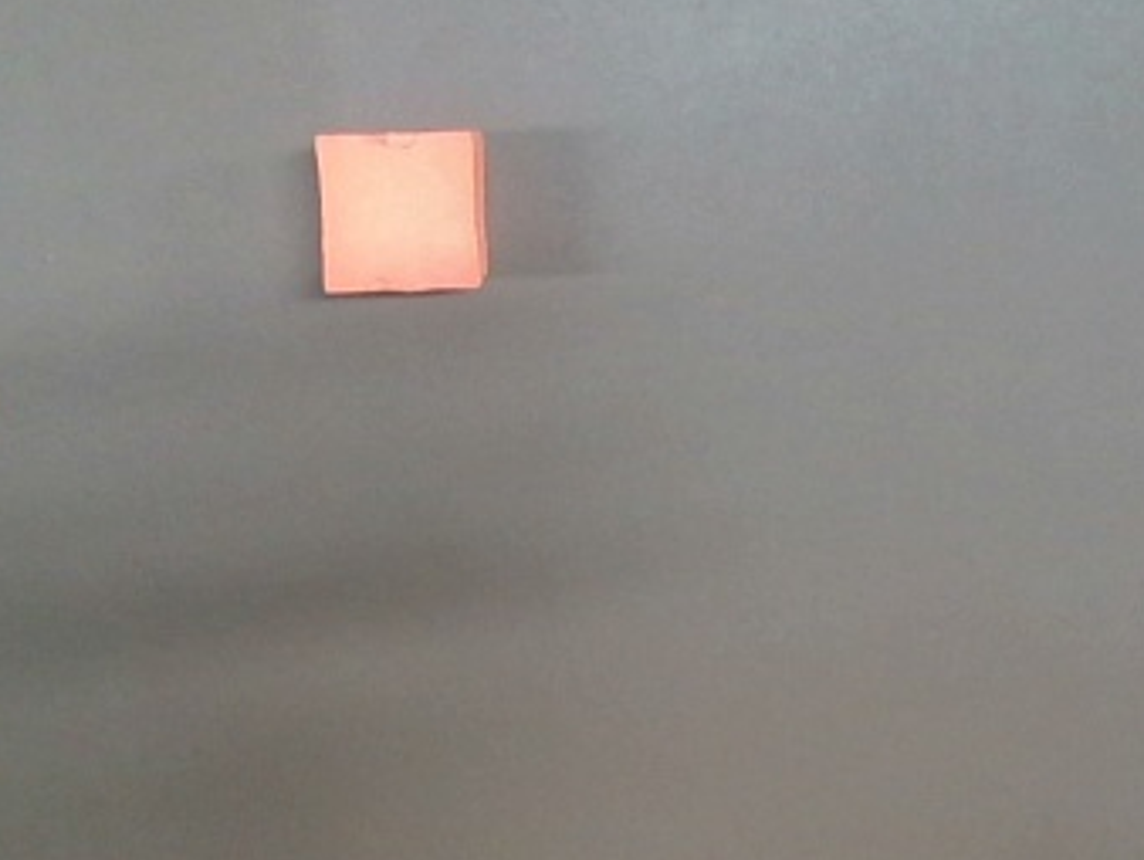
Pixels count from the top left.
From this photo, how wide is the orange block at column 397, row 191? The real-world width of the orange block at column 397, row 191 is close to 6.2 centimeters.
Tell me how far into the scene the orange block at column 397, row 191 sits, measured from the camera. The camera is separated from the orange block at column 397, row 191 by 50.9 centimeters.
